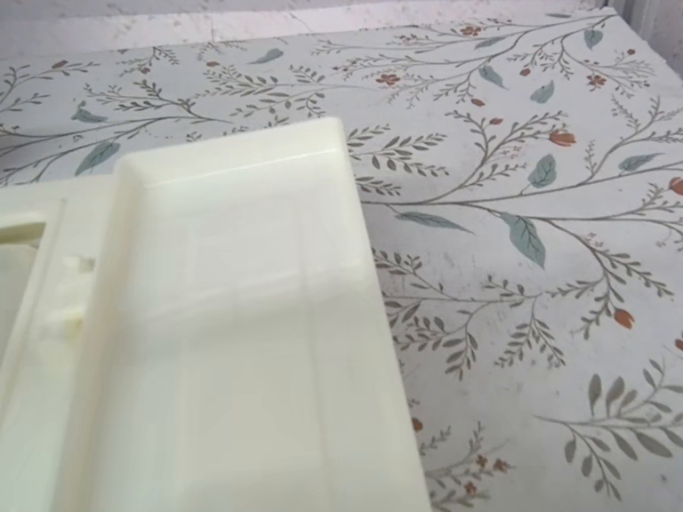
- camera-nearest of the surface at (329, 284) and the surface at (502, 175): the surface at (329, 284)
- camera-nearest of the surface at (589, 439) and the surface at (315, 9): the surface at (589, 439)
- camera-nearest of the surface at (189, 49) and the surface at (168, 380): the surface at (168, 380)
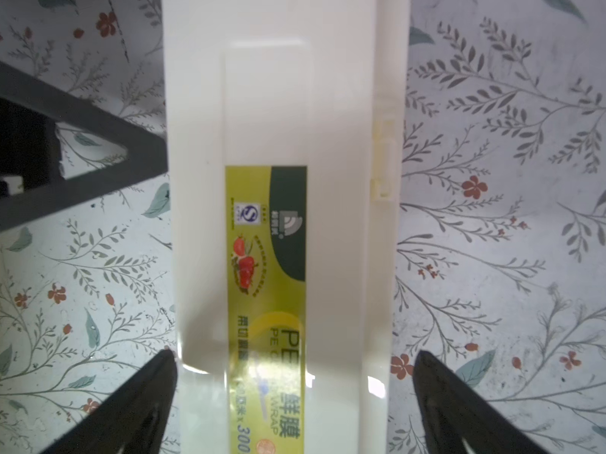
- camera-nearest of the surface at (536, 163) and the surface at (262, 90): the surface at (262, 90)
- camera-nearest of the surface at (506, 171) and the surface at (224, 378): the surface at (224, 378)
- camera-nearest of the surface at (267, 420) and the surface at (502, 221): the surface at (267, 420)
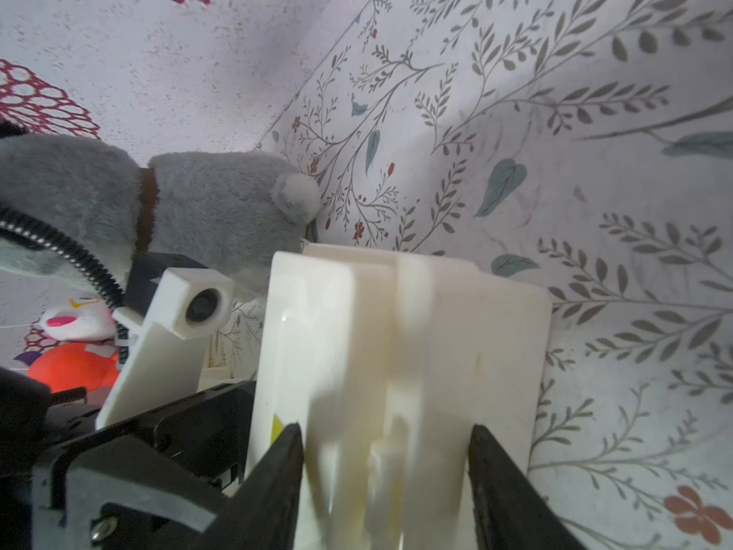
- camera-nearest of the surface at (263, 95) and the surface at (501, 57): the surface at (501, 57)
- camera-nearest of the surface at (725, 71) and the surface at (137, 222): the surface at (725, 71)
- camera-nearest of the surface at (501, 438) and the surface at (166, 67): the surface at (501, 438)
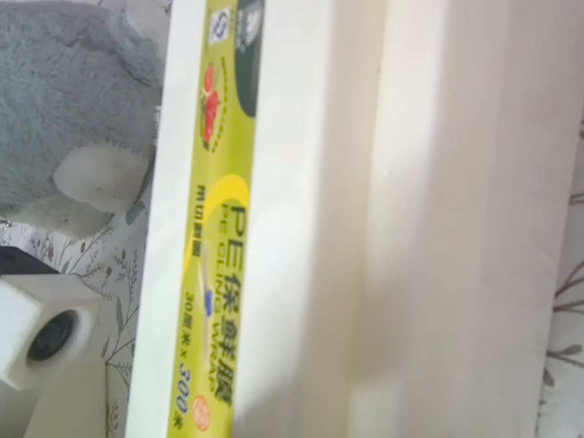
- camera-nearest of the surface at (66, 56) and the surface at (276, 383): the surface at (276, 383)
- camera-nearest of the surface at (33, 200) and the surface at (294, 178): the surface at (294, 178)
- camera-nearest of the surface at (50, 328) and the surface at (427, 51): the surface at (427, 51)
